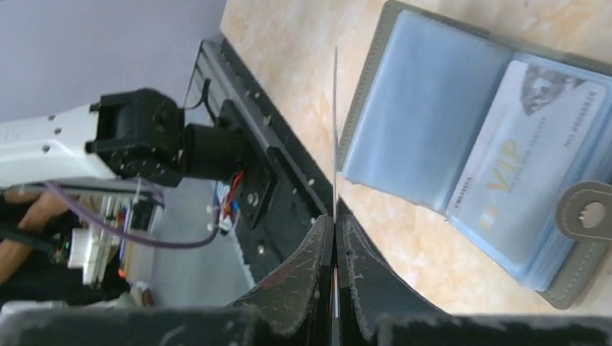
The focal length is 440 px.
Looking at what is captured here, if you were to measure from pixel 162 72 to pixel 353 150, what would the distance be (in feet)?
2.008

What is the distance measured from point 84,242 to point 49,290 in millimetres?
254

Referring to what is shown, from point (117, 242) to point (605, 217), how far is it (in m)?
1.376

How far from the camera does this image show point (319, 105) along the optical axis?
394mm

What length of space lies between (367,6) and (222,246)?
0.340m

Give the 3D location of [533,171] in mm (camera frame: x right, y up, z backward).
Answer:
(102, 1, -189)

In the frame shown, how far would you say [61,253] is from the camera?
4.464ft

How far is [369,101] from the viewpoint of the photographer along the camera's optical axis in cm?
22.3

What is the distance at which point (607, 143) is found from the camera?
0.163 meters

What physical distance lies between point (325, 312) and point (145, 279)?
84.5 centimetres

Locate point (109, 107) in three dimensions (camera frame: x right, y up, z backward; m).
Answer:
(-0.192, 0.065, -0.452)

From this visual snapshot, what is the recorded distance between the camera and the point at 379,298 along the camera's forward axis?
78 millimetres

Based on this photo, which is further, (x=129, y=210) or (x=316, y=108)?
(x=129, y=210)

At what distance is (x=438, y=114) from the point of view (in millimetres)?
224

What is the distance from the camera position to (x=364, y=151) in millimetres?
232

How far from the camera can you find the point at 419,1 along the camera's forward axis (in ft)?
0.953

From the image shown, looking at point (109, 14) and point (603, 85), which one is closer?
point (603, 85)

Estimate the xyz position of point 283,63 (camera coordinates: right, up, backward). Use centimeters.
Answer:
(-2.3, 11.6, -47.0)

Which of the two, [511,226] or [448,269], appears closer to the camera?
[511,226]

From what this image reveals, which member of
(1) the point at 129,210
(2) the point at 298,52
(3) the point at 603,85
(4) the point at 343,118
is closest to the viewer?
(3) the point at 603,85

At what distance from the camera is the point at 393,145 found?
0.231m

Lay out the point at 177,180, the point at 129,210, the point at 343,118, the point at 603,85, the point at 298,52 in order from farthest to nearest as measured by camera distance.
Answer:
the point at 129,210, the point at 177,180, the point at 298,52, the point at 343,118, the point at 603,85

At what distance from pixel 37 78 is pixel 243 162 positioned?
1.330 feet
